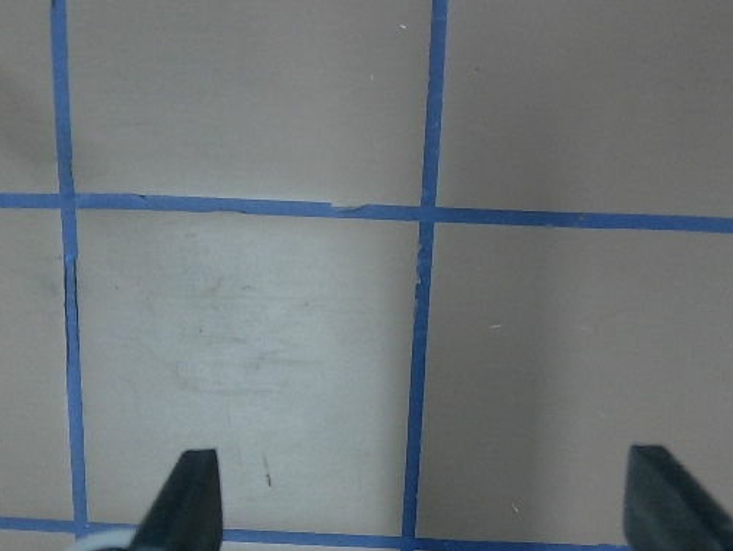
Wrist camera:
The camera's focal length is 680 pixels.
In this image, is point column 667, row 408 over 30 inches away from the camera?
No

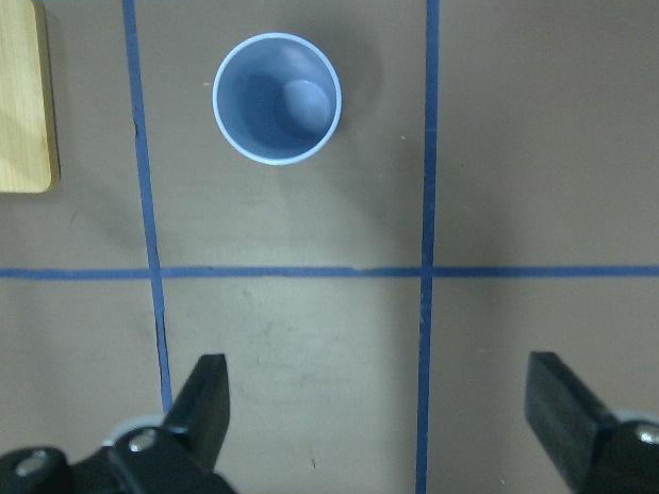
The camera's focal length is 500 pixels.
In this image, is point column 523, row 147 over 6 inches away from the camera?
Yes

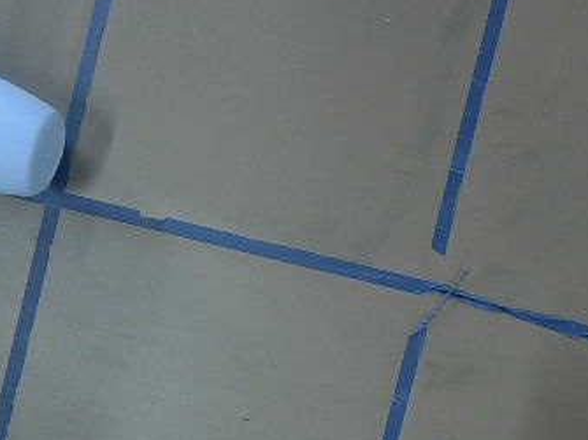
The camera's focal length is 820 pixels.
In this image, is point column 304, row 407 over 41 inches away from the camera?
No

